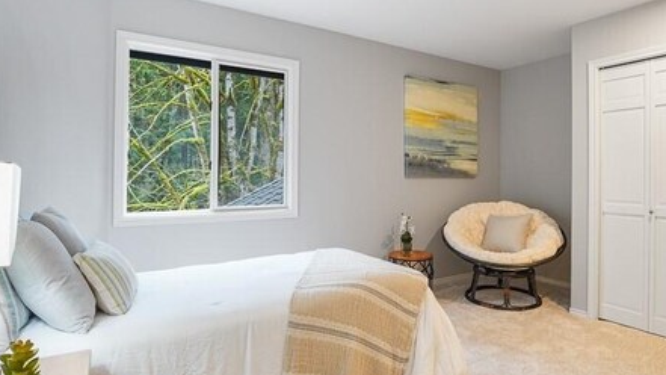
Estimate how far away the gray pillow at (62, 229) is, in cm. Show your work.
Edge pixels: (39, 210), (85, 251)
Actual size ~ 25.5 cm
Size in pixels = sqrt((85 - 39)**2 + (251 - 210)**2) = 62 px
Focal length ~ 440 px
Depth = focal length * actual size / size in pixels = 440 * 25.5 / 62 = 181.0 cm
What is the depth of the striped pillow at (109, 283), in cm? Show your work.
Edge pixels: (93, 244), (127, 312)
Actual size ~ 28.8 cm
Size in pixels = sqrt((127 - 93)**2 + (312 - 244)**2) = 76 px
Depth = focal length * actual size / size in pixels = 440 * 28.8 / 76 = 166.7 cm
